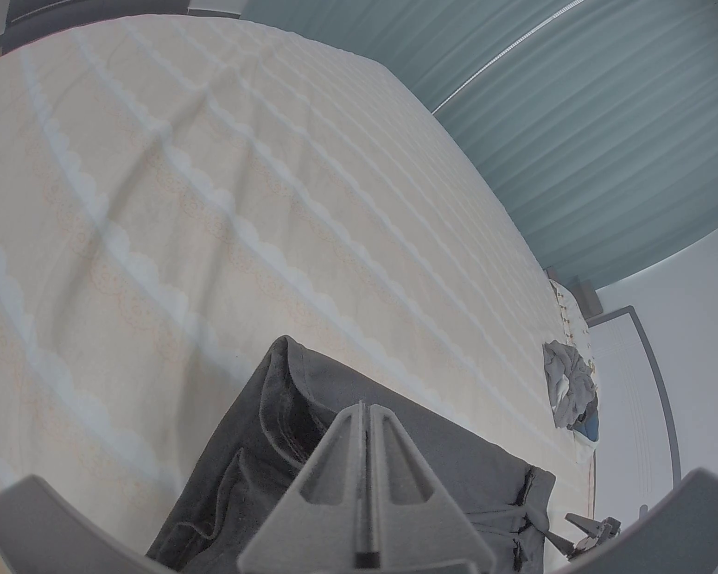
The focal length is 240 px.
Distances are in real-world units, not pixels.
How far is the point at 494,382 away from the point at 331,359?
0.29 m

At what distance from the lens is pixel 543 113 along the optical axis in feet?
3.02

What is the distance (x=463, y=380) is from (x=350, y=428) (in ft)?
0.82

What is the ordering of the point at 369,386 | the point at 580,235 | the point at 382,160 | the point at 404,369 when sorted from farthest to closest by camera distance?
the point at 580,235
the point at 382,160
the point at 404,369
the point at 369,386

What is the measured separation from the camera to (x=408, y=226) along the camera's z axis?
1.077ft

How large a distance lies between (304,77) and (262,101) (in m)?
0.17

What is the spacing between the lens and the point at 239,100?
0.715 feet

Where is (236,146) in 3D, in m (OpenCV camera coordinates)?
(-0.116, -0.133, 0.192)

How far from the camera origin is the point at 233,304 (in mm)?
148

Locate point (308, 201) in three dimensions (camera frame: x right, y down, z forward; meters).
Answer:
(-0.050, -0.084, 0.226)

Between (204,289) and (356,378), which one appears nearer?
(204,289)

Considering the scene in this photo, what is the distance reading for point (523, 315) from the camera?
1.782 ft

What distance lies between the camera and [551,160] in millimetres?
1049

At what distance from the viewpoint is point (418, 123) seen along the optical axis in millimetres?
671

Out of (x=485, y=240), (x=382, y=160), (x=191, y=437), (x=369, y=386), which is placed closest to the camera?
(x=191, y=437)

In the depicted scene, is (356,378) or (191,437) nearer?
(191,437)

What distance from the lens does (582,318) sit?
3.533 ft

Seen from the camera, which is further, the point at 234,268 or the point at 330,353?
the point at 330,353

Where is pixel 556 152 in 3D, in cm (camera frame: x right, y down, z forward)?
(112.6, -77.4, 100.7)

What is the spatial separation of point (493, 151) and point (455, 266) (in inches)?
49.75

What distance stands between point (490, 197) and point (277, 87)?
0.95 m

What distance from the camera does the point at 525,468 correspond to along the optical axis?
10.83 inches

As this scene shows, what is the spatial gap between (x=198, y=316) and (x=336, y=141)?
0.943 feet
